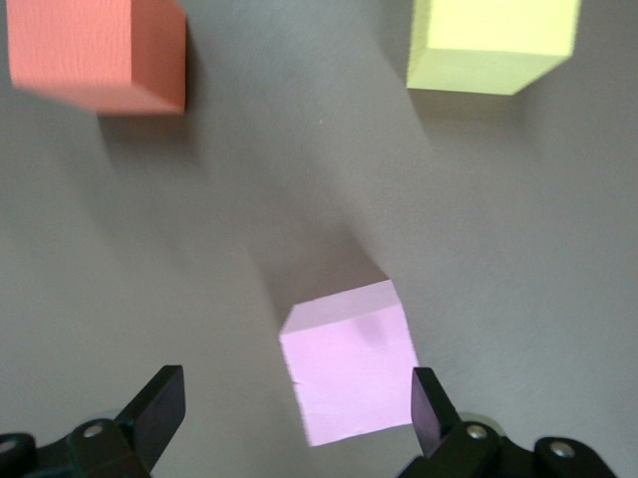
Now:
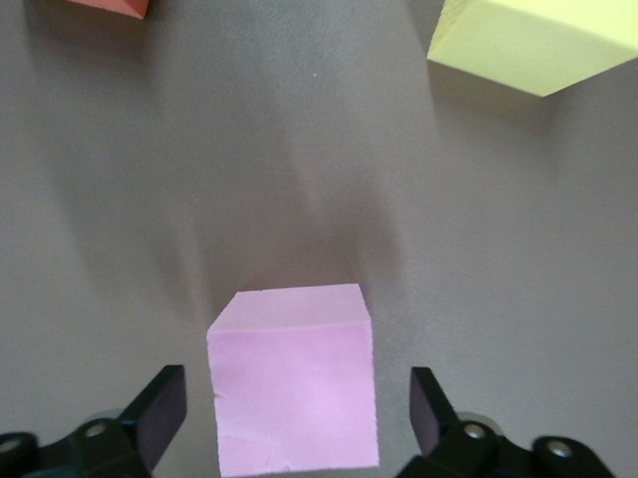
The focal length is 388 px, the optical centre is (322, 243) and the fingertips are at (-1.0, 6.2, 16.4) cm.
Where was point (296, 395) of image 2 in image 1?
[357, 369]
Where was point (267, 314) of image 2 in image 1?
[322, 314]
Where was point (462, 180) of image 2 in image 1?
[458, 177]
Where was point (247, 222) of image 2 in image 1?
[291, 248]
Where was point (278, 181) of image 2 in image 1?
[309, 211]
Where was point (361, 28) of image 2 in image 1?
[349, 77]
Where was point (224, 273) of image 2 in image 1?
[281, 291]
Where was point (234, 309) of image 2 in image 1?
[295, 316]
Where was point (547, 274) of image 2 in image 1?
[551, 241]
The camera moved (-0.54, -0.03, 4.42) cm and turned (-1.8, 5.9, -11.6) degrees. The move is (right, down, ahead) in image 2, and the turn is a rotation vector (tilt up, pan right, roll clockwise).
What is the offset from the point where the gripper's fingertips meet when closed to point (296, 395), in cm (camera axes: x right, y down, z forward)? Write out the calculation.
Same point in image 1: (357, 369)
Lens distortion: small
Without the rotation = (357, 369) rotated by (1.8, -5.9, 11.6) degrees = (293, 356)
Shift in y = 356 - 395 = -39 px
Pixels from centre = 356 - 243 = 113 px
Depth = (focal length * move down - pixels from centre * move ahead) / shift = (388 * (-0.03) - 113 * 4.42) / (-39) = (-11.64 - 499.46) / (-39) = -511.1 / (-39) = 13.1 cm
Right of the camera = (x - centre x) * depth / focal length = (296 - 322) * 13.1 / 388 = -0.9 cm
Down from the camera = (y - centre y) * depth / focal length = (395 - 243) * 13.1 / 388 = 5.1 cm
Offset = (right, down, depth) - fingertips = (-0.9, 5.1, 13.1) - (-1.0, 6.2, 16.4) = (0.1, -1.1, -3.3) cm
Between the fingers? maybe
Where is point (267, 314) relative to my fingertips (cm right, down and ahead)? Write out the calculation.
Same point in image 1: (322, 314)
Lens distortion: small
Without the rotation = (322, 314) rotated by (1.8, -5.9, 11.6) degrees = (269, 297)
Shift in y = 297 - 314 = -17 px
Pixels from centre = 297 - 243 = 54 px
Depth = (focal length * move down - pixels from centre * move ahead) / shift = (388 * (-0.03) - 54 * 4.42) / (-17) = (-11.64 - 238.68) / (-17) = -250.32 / (-17) = 14.7 cm
Right of the camera = (x - centre x) * depth / focal length = (267 - 322) * 14.7 / 388 = -2.1 cm
Down from the camera = (y - centre y) * depth / focal length = (314 - 243) * 14.7 / 388 = 2.7 cm
Offset = (right, down, depth) - fingertips = (-2.1, 2.7, 14.7) - (-1.0, 6.2, 16.4) = (-1.1, -3.5, -1.7) cm
Between the fingers? no
